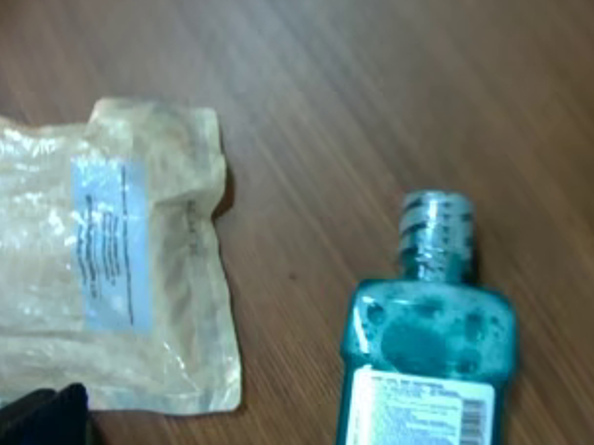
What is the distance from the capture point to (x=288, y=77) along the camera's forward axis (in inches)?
12.92

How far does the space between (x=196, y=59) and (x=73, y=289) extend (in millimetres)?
131

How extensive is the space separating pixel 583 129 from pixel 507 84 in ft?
0.146

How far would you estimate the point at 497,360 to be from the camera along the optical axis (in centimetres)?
25.1

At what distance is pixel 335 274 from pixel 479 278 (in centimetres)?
6.9

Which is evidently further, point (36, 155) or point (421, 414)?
point (36, 155)

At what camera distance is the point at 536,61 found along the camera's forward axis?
311 millimetres

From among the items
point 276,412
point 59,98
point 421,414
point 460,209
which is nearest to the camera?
point 421,414

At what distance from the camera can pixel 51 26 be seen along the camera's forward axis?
35.3cm

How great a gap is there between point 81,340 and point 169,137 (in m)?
0.101

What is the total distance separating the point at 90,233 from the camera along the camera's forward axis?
0.960ft

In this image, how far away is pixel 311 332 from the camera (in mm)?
303

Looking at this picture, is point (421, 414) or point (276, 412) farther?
point (276, 412)

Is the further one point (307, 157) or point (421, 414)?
point (307, 157)

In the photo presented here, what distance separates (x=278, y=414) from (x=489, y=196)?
14.4 centimetres

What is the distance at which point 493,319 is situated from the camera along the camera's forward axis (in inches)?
10.03

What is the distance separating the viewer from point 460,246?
27.2 centimetres

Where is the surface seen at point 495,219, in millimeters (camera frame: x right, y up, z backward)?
(97, 1, -299)

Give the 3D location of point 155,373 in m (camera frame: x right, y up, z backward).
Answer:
(-0.062, -0.068, -0.298)

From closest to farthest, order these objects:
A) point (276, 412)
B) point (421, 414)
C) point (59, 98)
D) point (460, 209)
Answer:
point (421, 414)
point (460, 209)
point (276, 412)
point (59, 98)

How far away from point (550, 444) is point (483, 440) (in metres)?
0.054

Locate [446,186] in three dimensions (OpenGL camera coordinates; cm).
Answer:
(7.4, 1.8, -30.6)

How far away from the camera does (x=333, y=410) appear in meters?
0.295
